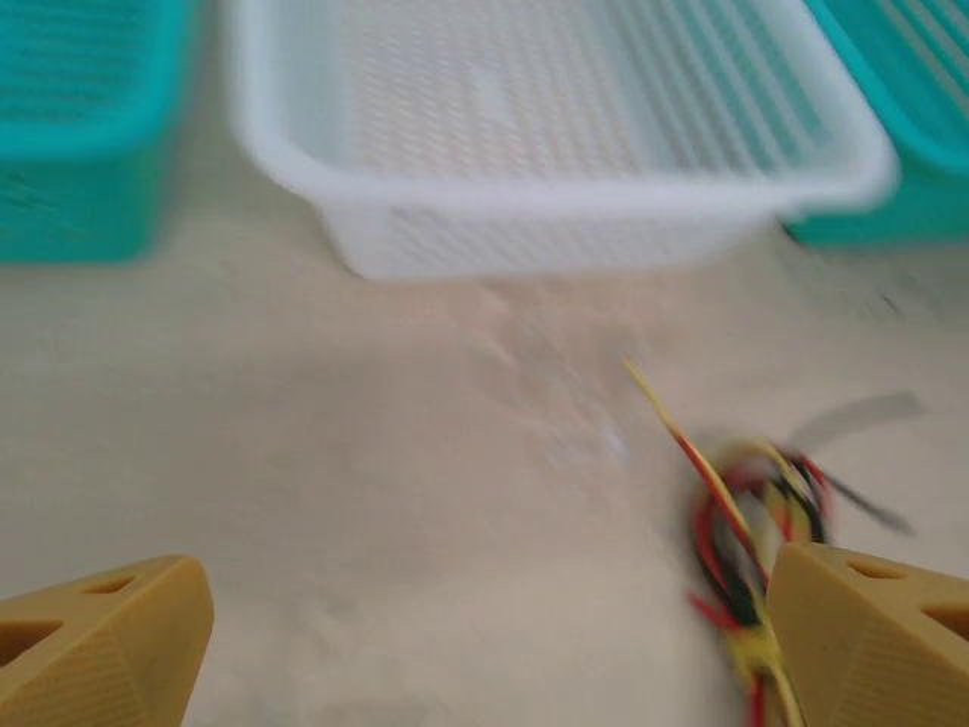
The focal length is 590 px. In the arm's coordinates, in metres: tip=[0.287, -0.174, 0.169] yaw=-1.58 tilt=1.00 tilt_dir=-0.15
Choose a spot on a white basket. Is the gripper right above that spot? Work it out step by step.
White basket: pixel (462, 137)
Spot straight below the gripper: (397, 649)
Error right in the image ~ 0.016 m
Error up in the image ~ 0.269 m
Image right, in the arm's axes = (cos(yaw), sin(yaw)) = (cos(-1.58), sin(-1.58)) = (-0.009, -1.000)
Image up, in the arm's axes = (-sin(yaw), cos(yaw)) = (1.000, -0.009)
Move = error right * image right + error up * image up = 0.016 * (-0.009, -1.000) + 0.269 * (1.000, -0.009) = (0.269, -0.018) m
New position = tip + move = (0.287, -0.174) + (0.269, -0.018) = (0.556, -0.192) m
Distance to move = sqrt(0.269**2 + (-0.018)**2) = 0.270 m
Lined up (within 0.02 m)? 0.270 >= 0.02, so no
